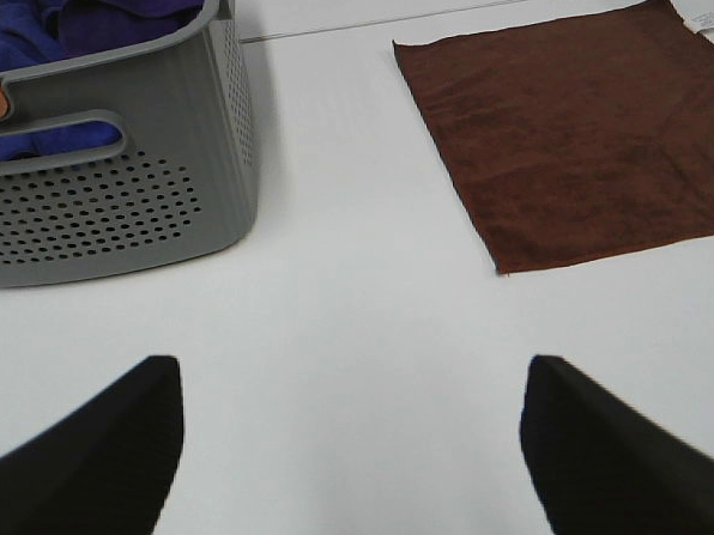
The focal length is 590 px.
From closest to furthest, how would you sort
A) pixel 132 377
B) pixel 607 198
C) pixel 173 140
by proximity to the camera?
pixel 132 377
pixel 173 140
pixel 607 198

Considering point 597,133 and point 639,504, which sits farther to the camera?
point 597,133

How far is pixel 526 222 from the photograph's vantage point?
49.0cm

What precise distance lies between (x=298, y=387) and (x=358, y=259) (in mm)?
119

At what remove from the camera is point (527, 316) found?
1.418ft

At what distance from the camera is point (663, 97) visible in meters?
0.584

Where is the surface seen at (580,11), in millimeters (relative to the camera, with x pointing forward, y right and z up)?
(696, 264, 304)

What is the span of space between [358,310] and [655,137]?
331 mm

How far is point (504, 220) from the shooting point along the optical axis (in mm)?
492

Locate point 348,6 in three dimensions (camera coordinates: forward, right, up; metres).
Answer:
(0.735, -0.011, 0.329)

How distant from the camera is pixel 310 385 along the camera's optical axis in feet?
1.332

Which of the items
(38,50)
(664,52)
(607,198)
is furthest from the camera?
(664,52)

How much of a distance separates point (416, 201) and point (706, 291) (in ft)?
0.750

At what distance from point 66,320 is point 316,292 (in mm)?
189

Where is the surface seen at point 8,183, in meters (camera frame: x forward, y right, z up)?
(0.364, -0.214, 0.052)

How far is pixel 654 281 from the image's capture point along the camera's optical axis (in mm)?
445

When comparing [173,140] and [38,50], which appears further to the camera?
[38,50]

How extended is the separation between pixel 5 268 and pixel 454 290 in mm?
332

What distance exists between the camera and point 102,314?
0.453 meters

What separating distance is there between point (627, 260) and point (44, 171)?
41.4 centimetres

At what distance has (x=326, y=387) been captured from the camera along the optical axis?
40.5 cm

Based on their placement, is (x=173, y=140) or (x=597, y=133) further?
(x=597, y=133)

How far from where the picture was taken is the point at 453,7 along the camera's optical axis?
0.720 metres
